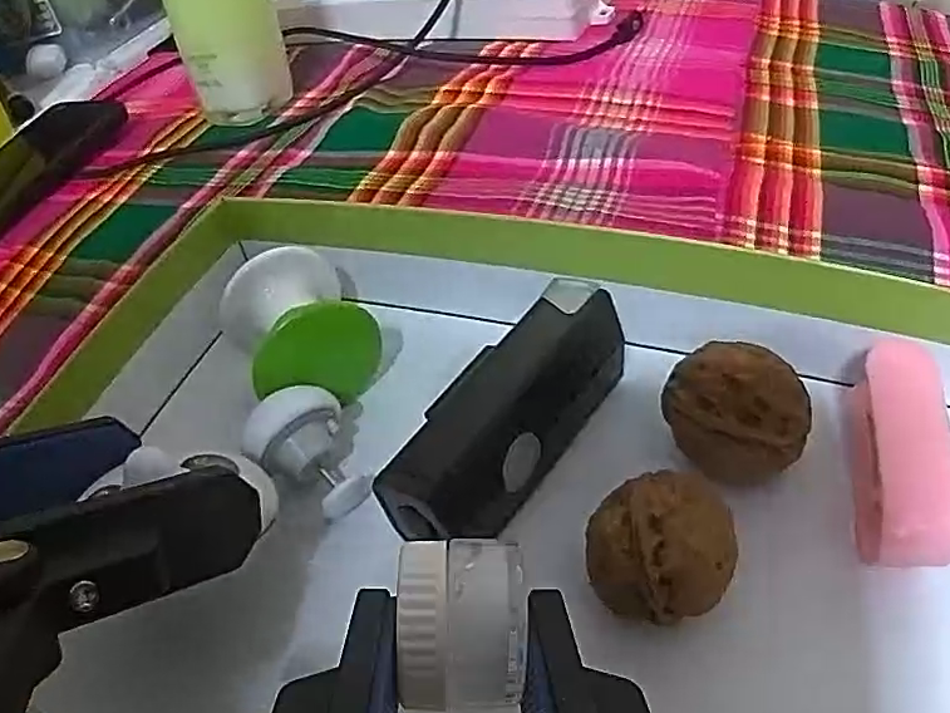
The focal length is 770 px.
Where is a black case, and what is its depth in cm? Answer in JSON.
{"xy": [507, 423], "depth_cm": 15.0}
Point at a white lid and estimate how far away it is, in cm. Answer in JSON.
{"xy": [457, 628], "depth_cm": 10.6}
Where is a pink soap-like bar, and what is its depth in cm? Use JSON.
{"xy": [905, 471], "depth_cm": 12.9}
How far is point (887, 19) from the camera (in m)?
0.32
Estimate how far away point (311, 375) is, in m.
0.18
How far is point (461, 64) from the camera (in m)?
0.33
